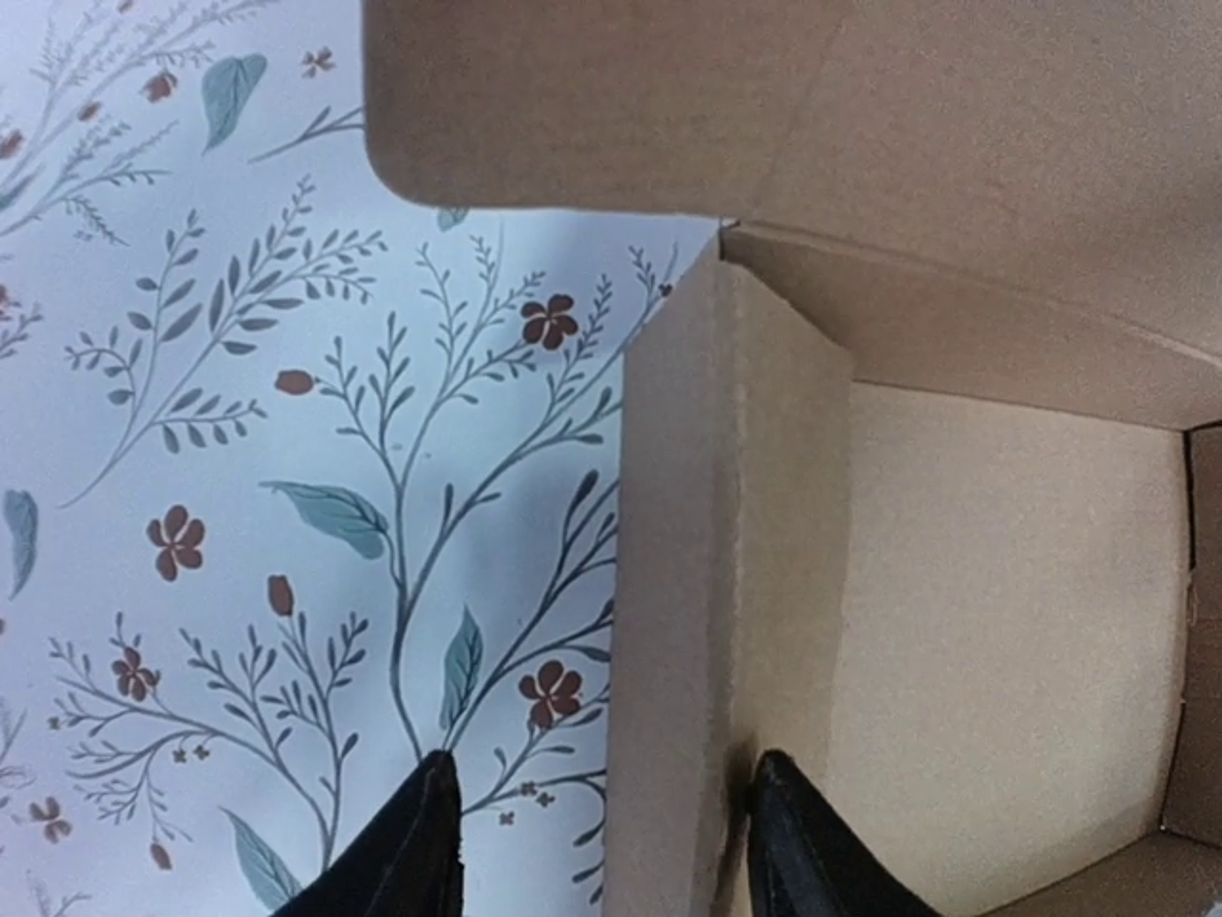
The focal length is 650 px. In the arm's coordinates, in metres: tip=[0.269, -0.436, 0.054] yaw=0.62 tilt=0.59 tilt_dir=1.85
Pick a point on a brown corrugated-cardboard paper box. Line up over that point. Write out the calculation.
Brown corrugated-cardboard paper box: pixel (923, 511)
Where the gripper would land: (557, 700)
Gap right in the image ≈ 0.104 m
Gap up in the image ≈ 0.045 m
Image right, in the arm's axes = (cos(yaw), sin(yaw)) = (cos(0.62), sin(0.62)) = (0.814, 0.581)
Image up, in the arm's axes = (-sin(yaw), cos(yaw)) = (-0.581, 0.814)
Move = gap right × image right + gap up × image up = 0.104 × (0.814, 0.581) + 0.045 × (-0.581, 0.814) = (0.059, 0.097) m
Target = tip + move = (0.269, -0.436) + (0.059, 0.097) = (0.328, -0.339) m
Distance to move = √(0.059² + 0.097²) = 0.114 m
Lined up before moving (within 0.02 m)? 0.114 ≥ 0.02, so no
